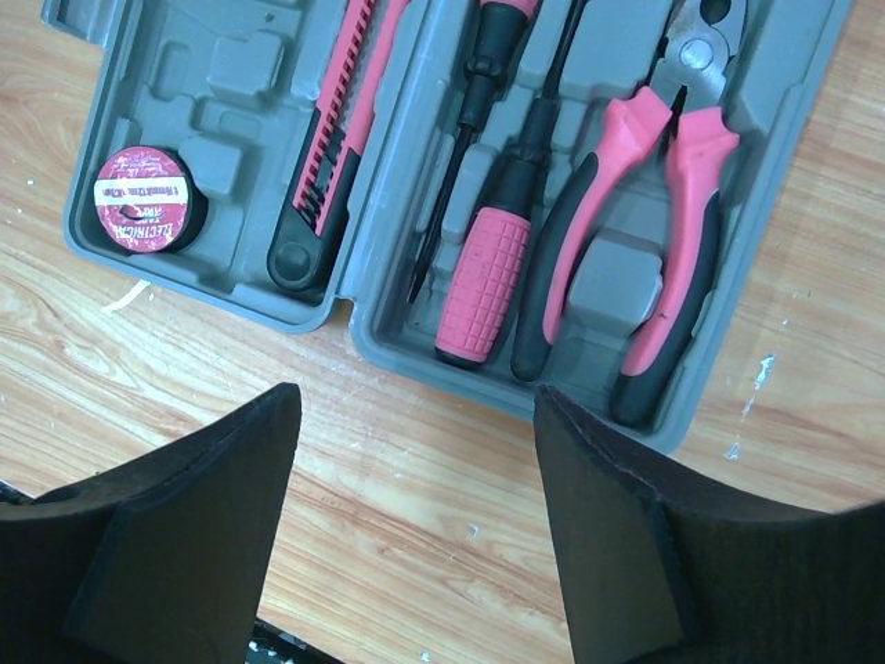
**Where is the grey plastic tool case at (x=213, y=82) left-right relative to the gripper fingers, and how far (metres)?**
0.082 to the left

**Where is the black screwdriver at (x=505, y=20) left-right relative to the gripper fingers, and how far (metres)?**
0.029 to the right

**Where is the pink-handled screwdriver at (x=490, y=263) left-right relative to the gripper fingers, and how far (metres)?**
0.024 to the right

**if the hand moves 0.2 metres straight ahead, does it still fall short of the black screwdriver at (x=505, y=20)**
No

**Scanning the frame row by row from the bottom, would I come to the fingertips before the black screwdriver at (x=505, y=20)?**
Yes

